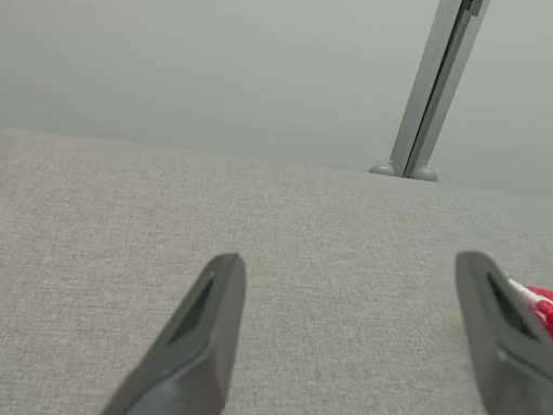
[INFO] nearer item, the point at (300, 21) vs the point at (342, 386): point at (342, 386)
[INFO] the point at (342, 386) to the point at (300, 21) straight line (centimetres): 52.5
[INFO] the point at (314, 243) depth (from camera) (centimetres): 34.7
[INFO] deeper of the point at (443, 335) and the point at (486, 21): point at (486, 21)
